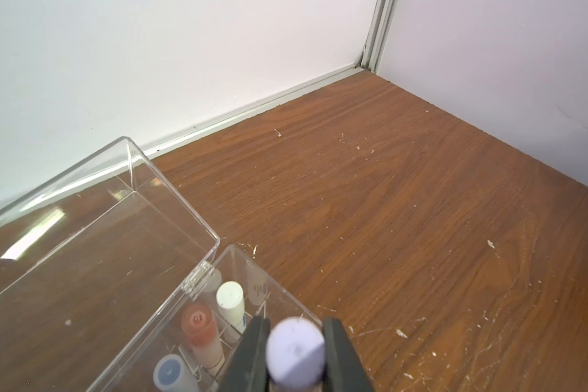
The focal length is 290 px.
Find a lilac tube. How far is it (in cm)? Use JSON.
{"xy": [295, 349], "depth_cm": 7.6}
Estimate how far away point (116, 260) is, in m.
0.292
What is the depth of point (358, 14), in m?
0.560
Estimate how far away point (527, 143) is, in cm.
49.2
